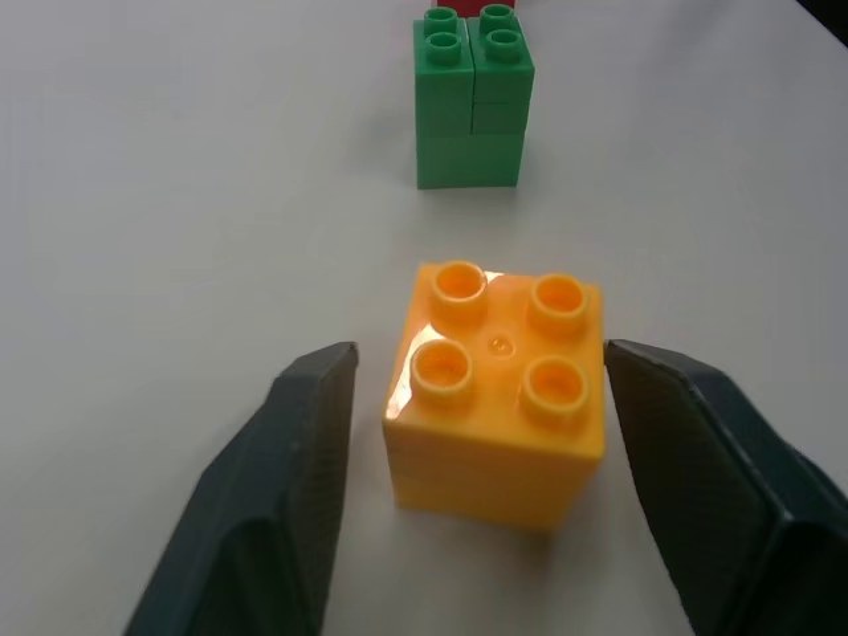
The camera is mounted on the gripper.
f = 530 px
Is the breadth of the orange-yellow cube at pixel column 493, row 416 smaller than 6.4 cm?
Yes
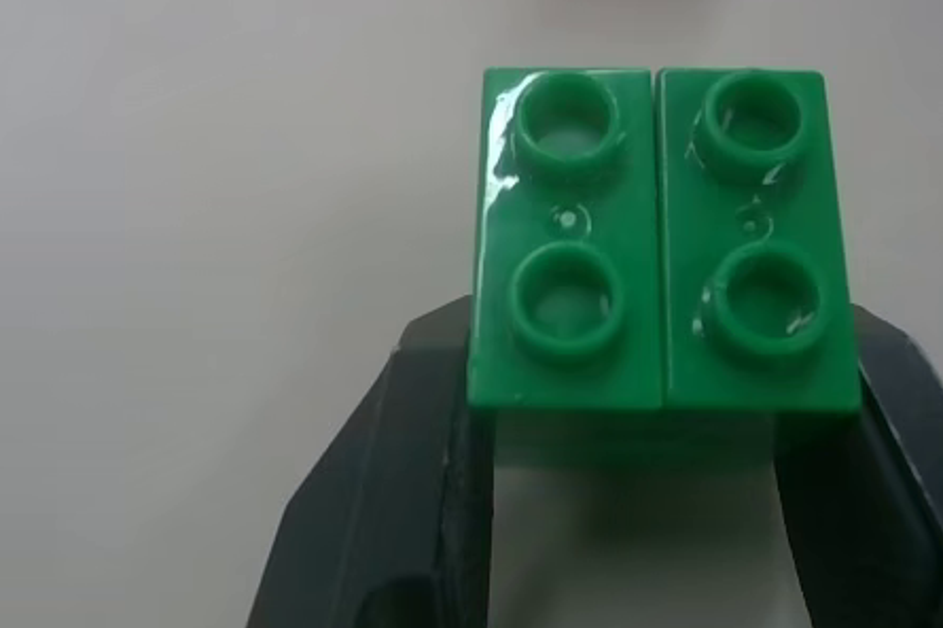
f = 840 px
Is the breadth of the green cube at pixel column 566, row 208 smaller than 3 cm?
Yes
